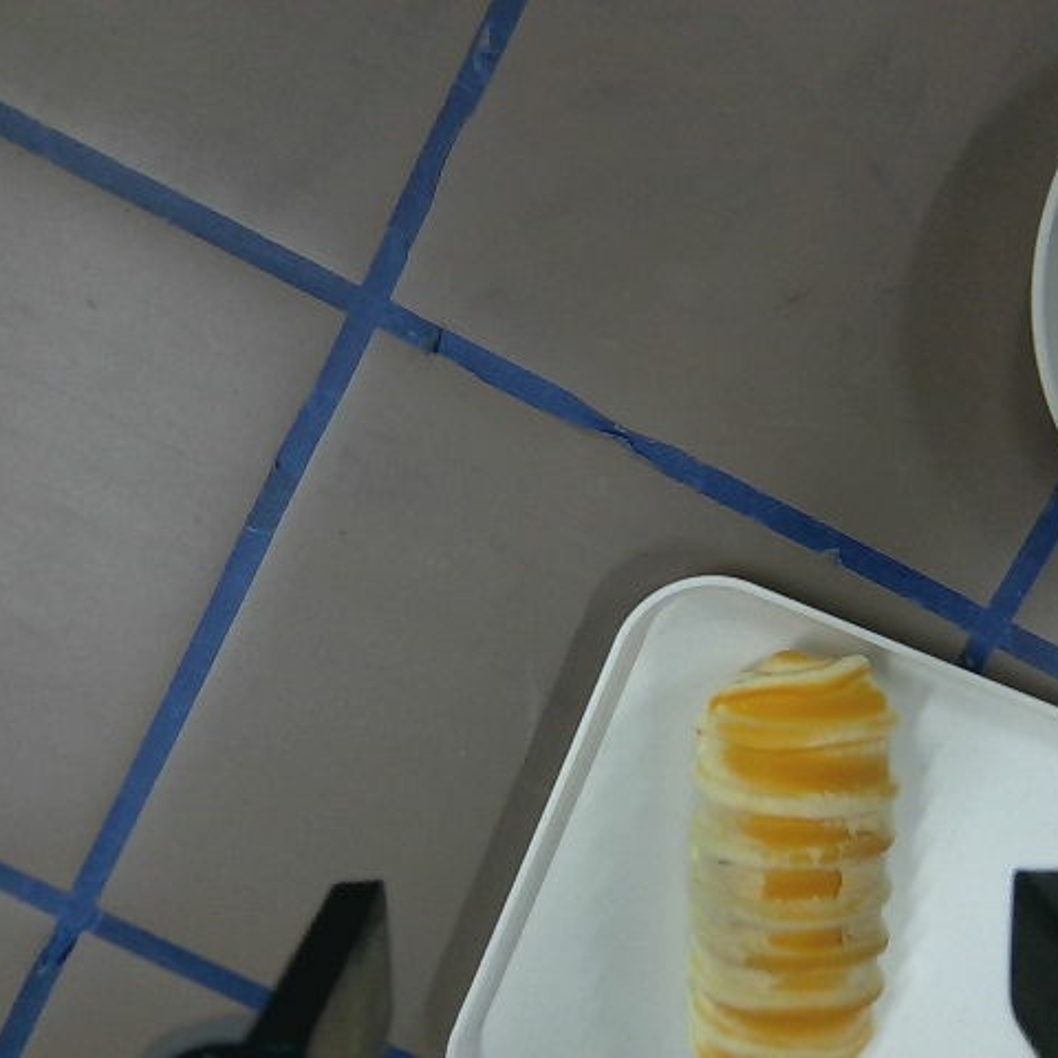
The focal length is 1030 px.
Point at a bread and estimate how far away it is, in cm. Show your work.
Pixel: (792, 825)
Edges: (692, 852), (884, 861)
Size in pixels = √((884 − 692)² + (861 − 852)²) = 192 px
True size ≈ 6.1 cm
Distance = focal length × true size ÷ size in pixels = 1030 × 6.1 ÷ 192 = 32.7 cm
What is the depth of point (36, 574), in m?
0.345
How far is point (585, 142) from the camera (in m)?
0.328
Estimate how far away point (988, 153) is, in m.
0.330
